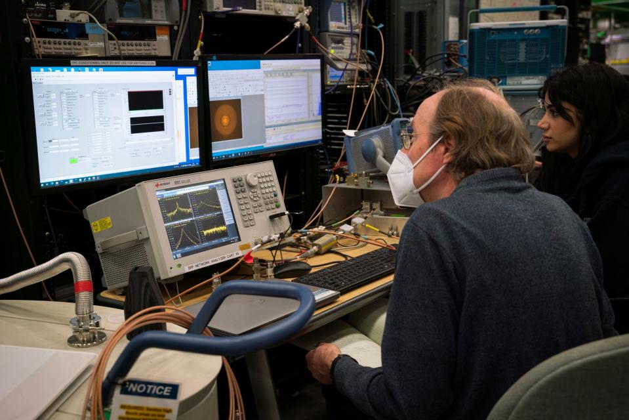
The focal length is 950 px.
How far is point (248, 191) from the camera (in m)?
2.473
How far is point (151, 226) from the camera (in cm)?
222.6
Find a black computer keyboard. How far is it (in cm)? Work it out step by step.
Location: (353, 272)
Edge pixels: (294, 281), (395, 260)
Apparent span = sqrt((395 - 294)^2 + (281 - 260)^2) = 103 px
Actual span: about 26.4 cm
Distance from the camera = focal length * actual span / apparent span = 950 * 26.4 / 103 = 243.5 cm
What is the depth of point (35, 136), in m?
2.234
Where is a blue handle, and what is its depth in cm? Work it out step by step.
Location: (218, 343)
Edge pixels: (102, 384), (313, 296)
Apparent span = sqrt((313 - 102)^2 + (384 - 296)^2) = 229 px
Actual span: about 37.3 cm
Distance from the camera = focal length * actual span / apparent span = 950 * 37.3 / 229 = 154.7 cm
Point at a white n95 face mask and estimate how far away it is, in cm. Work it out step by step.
Location: (405, 178)
Edge pixels: (399, 205), (441, 136)
Apparent span = sqrt((441 - 399)^2 + (205 - 136)^2) = 81 px
Actual span: about 18.7 cm
Distance from the camera = focal length * actual span / apparent span = 950 * 18.7 / 81 = 219.3 cm
